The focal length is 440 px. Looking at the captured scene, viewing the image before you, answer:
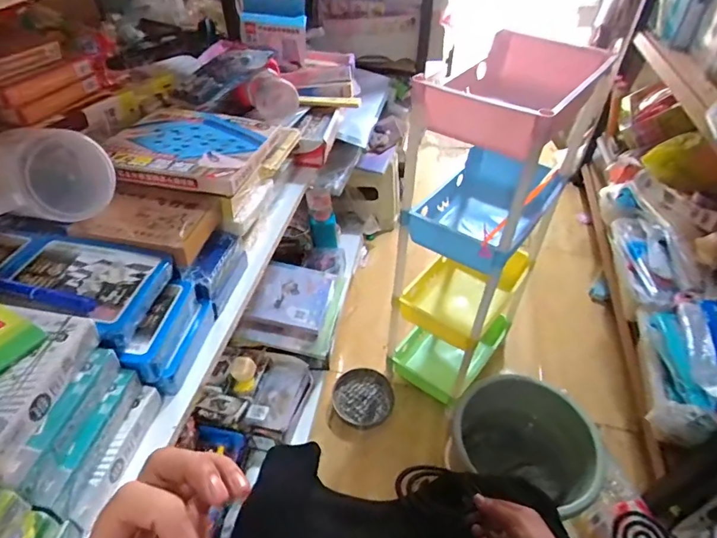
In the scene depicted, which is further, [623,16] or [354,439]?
[623,16]

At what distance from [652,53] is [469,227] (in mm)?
687

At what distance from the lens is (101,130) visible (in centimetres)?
64.5

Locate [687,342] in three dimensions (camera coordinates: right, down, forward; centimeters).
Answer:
(61.4, 13.8, 82.7)

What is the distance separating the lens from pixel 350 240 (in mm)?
1317

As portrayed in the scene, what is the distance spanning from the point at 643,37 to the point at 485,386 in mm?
965

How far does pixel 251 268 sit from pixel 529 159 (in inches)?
15.30

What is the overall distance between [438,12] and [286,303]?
0.935 m

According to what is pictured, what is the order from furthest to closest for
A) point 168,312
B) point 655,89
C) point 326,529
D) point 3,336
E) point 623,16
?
point 623,16 → point 655,89 → point 326,529 → point 168,312 → point 3,336

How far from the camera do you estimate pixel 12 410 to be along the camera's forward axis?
29.6 centimetres

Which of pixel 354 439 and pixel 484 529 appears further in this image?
pixel 354 439

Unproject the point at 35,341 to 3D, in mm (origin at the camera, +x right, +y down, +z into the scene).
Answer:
(-245, 55, 336)

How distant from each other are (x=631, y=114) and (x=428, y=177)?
0.735 metres

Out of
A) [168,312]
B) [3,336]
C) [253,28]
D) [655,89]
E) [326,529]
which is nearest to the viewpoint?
[3,336]

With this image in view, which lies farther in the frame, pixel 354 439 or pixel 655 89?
pixel 655 89

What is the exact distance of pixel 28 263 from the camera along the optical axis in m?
0.424

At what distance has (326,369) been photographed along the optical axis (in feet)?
3.330

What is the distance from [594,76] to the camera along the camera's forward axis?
59.1cm

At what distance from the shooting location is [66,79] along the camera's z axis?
604 mm

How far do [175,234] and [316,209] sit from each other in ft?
2.534

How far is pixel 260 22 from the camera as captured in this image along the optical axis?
2.766 feet

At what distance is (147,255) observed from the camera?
445mm

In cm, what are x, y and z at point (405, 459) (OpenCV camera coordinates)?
(10.6, 43.2, 100.4)
